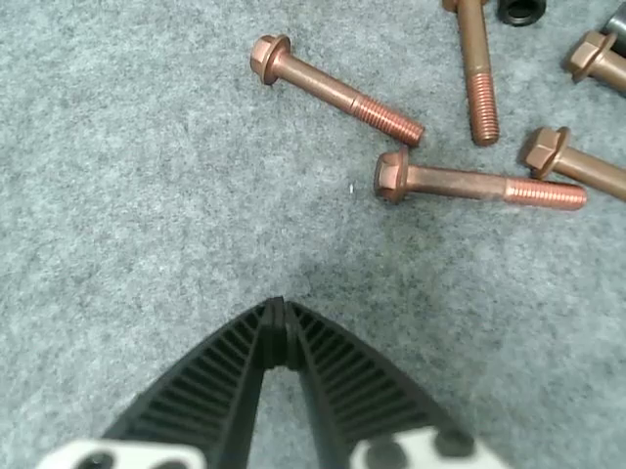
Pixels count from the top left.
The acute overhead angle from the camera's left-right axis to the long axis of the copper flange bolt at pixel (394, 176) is 2°.
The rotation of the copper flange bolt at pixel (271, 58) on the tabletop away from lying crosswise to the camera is 26°.
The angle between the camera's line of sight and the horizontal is 73°.
